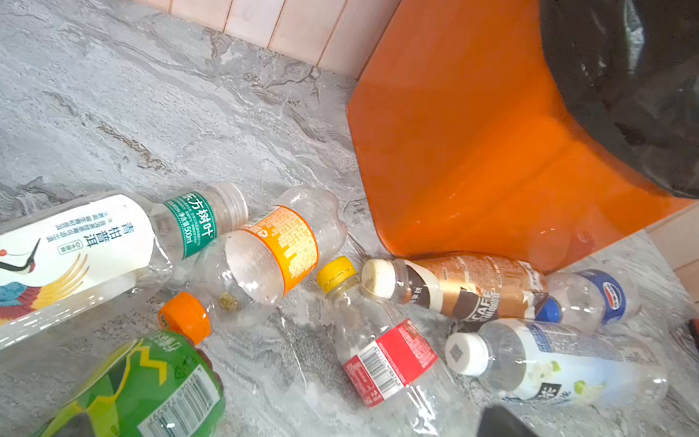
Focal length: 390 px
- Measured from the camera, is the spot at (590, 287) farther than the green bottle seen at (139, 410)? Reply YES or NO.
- YES
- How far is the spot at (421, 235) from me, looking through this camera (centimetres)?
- About 37.5 centimetres.
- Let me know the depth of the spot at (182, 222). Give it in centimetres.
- It's 24.2 centimetres away.
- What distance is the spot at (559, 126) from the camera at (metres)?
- Looks like 0.278 metres.
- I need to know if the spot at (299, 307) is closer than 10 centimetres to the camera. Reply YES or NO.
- NO
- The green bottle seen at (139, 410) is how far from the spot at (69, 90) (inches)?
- About 11.1 inches apart.
